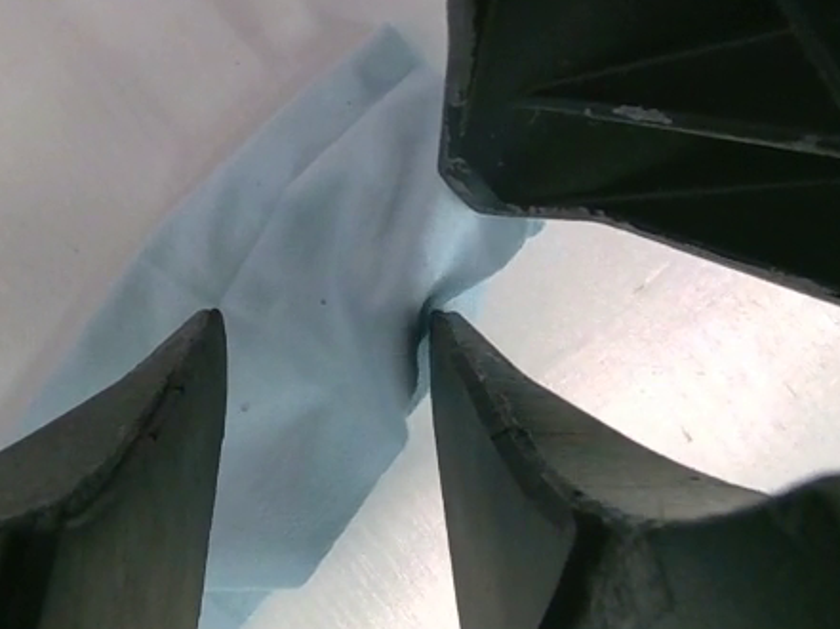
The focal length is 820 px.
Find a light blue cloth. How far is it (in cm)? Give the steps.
Pixel: (322, 241)
Edges: (155, 237), (404, 421)
Size in the image = sqrt((404 - 155)**2 + (421 - 237)**2) = 310 px
Actual size ~ 6.4 cm
Distance = focal length * actual size / size in the image = 820 * 6.4 / 310 = 16.9 cm
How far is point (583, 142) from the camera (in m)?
0.108
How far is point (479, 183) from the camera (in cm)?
13.1
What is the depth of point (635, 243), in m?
0.168
